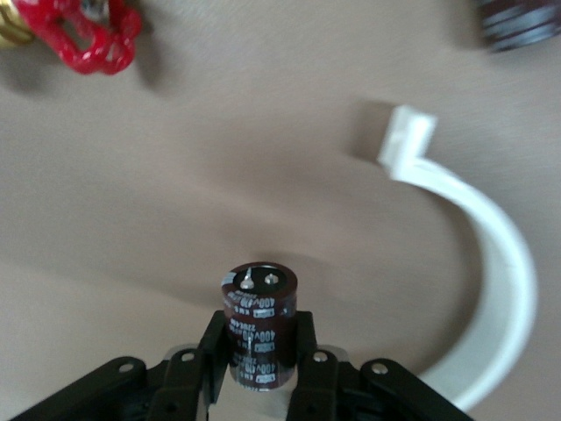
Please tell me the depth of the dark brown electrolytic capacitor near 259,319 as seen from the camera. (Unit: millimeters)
Maybe 131 mm.

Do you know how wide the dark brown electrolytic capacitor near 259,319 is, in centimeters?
My estimate is 2.9 cm.

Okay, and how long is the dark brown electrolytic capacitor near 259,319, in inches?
That's around 2.1 in.

